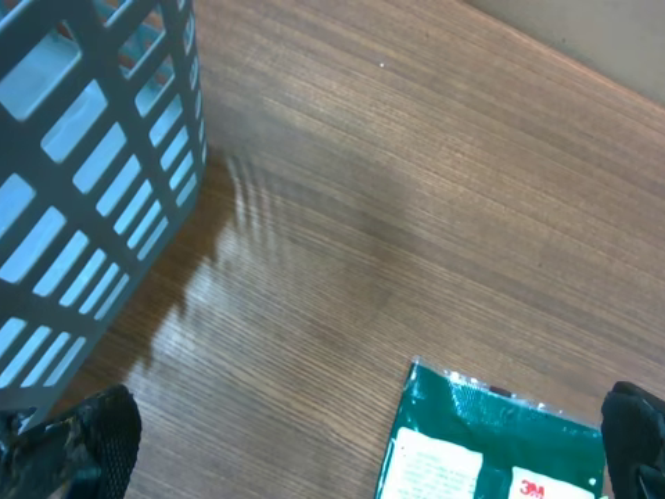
Viewed through the wrist-mounted camera, the grey plastic lattice basket at pixel (69, 146) is displaced vertically from the gripper's boresight by 3.9 centimeters up.
The approach-axis offset between the TCP and the grey plastic lattice basket at pixel (69, 146) is 7.3 centimeters.
To grasp the grey plastic lattice basket at pixel (69, 146), the jaws have to slide left.
